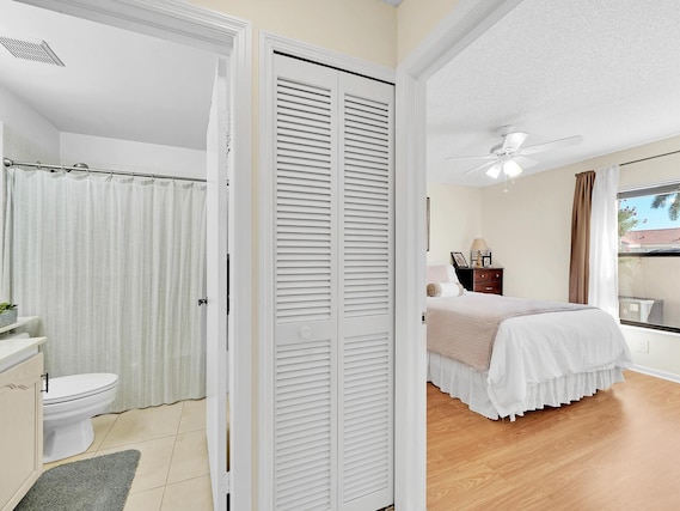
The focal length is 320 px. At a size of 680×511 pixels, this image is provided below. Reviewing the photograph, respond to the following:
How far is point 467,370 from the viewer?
2697 millimetres

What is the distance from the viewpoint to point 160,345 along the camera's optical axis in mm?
2595

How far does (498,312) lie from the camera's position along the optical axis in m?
2.75

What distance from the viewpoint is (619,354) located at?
2900 mm

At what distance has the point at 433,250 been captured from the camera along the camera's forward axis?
5.10 m

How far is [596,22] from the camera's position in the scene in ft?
5.66

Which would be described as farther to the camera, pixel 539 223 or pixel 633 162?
pixel 539 223

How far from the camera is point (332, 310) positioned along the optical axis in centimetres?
134

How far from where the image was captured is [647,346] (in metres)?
3.63

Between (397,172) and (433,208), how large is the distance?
12.5ft

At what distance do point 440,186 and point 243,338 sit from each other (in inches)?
185

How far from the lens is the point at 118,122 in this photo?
2.56 meters

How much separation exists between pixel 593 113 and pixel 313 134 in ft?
9.34

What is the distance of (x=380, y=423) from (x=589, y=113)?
3114mm

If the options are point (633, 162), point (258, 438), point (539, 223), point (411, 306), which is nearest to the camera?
point (258, 438)

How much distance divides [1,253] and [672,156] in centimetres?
595

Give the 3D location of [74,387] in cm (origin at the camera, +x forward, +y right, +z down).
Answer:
(193, -167, 83)

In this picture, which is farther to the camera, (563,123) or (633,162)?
(633,162)

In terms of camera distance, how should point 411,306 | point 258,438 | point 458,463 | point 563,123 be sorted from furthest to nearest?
point 563,123 > point 458,463 > point 411,306 > point 258,438

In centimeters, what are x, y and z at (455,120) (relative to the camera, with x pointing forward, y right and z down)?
(296, 105, -123)

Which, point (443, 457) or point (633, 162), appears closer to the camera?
point (443, 457)

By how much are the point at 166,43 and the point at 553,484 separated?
3.18 m

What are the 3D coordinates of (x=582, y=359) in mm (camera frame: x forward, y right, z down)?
(2689, 1960, 844)
